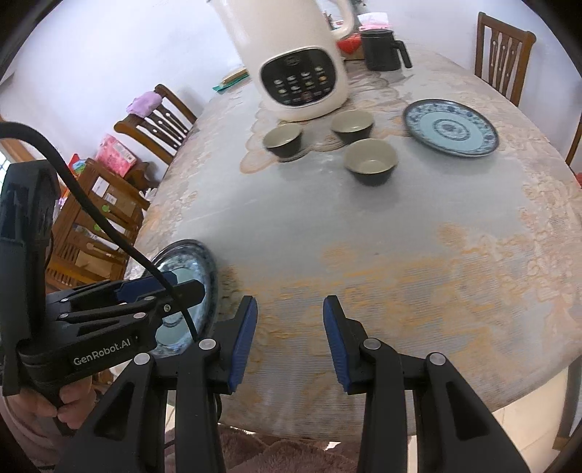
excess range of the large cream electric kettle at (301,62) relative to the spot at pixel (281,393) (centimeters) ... 7.6
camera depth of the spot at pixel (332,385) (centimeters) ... 15.3
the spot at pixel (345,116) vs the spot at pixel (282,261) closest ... spot at pixel (282,261)
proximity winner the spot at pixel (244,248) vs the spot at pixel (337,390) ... spot at pixel (337,390)
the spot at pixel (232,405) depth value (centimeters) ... 16.9
